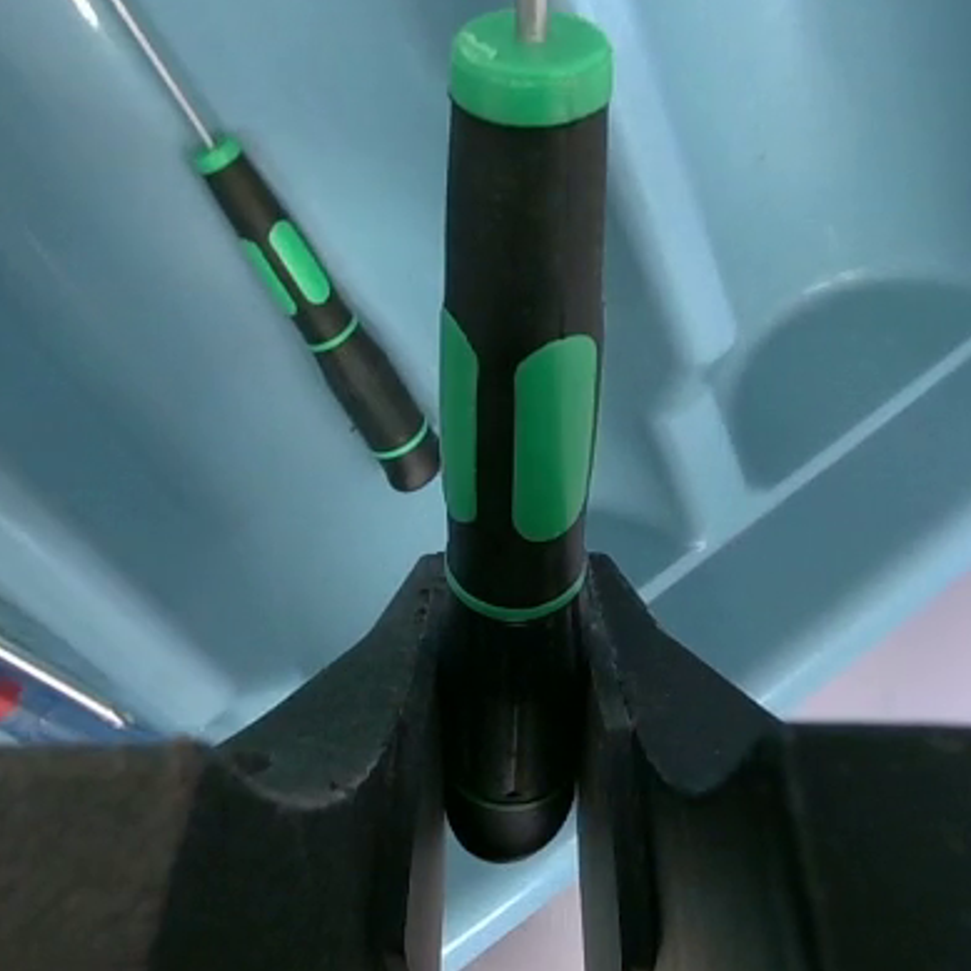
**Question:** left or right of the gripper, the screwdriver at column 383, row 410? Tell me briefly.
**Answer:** Left, that's it.

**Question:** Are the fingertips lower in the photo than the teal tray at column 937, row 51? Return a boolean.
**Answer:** True.

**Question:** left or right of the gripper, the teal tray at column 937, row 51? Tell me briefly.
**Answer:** Right, that's it.

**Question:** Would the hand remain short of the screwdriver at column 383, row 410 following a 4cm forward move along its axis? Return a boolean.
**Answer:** true

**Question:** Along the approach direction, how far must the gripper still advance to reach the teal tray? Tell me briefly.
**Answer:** 13.8cm or so.

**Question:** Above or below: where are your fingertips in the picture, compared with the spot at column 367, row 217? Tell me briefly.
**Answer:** The fingertips appear below the spot at column 367, row 217 in the picture.

